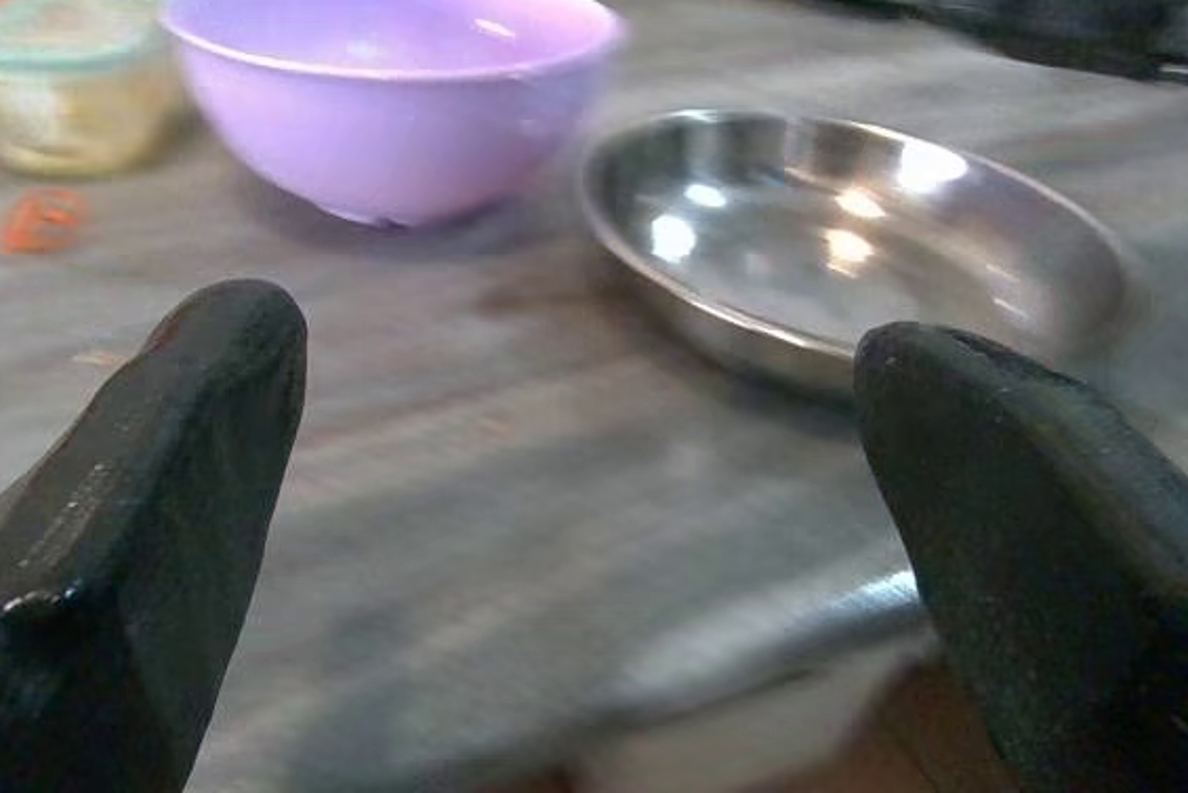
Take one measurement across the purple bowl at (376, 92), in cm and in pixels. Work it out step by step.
True size ≈ 11.7 cm
Opposite edges: (190, 87), (593, 98)
Size in pixels = √((593 − 190)² + (98 − 87)²) = 403 px
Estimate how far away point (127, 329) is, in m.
0.223
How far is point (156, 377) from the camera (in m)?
0.074
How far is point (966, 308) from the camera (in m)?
0.246
